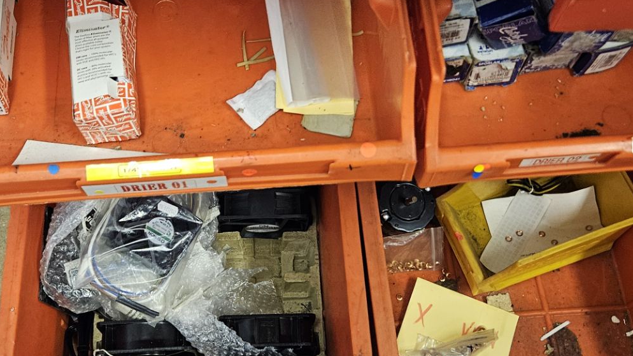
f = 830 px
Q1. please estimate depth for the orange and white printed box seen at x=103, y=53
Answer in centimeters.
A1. 59.3 cm

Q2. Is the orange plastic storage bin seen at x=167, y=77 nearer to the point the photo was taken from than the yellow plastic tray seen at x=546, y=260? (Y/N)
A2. Y

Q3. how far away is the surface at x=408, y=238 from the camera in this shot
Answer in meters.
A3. 0.799 m

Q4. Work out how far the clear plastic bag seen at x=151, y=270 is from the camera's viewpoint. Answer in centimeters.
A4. 69.9 cm

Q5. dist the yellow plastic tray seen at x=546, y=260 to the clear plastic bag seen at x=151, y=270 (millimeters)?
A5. 358 mm

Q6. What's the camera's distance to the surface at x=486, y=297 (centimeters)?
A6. 78.7 cm

